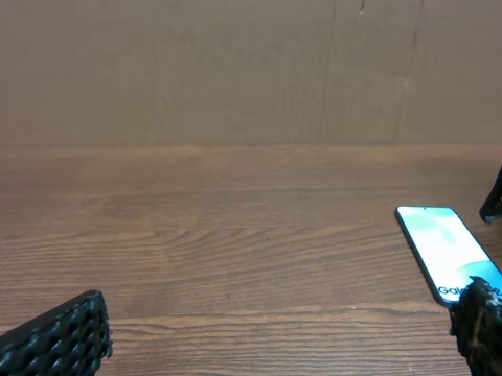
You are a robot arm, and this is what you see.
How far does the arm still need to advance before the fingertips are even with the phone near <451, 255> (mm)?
220 mm
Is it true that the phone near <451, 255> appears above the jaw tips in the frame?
Yes
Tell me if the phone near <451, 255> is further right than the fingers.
Yes
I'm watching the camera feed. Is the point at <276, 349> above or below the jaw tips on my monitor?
Below
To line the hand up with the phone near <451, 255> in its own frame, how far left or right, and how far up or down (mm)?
Right: 188 mm, down: 149 mm
